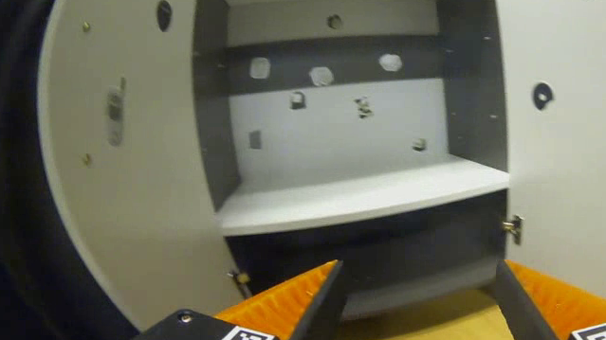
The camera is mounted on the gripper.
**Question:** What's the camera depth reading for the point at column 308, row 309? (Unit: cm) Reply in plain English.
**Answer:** 11.4 centimeters or so.

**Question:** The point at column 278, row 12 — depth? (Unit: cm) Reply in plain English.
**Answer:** Close to 58.9 centimeters.

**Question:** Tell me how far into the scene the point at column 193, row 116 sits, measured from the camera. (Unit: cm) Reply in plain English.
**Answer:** Approximately 37.9 centimeters.

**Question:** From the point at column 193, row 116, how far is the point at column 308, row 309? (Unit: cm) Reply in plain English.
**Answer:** approx 33.2 centimeters

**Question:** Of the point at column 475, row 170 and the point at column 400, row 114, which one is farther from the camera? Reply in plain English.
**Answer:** Looks like the point at column 400, row 114.

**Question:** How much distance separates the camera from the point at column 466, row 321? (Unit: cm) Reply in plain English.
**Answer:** It's 48.2 centimeters away.

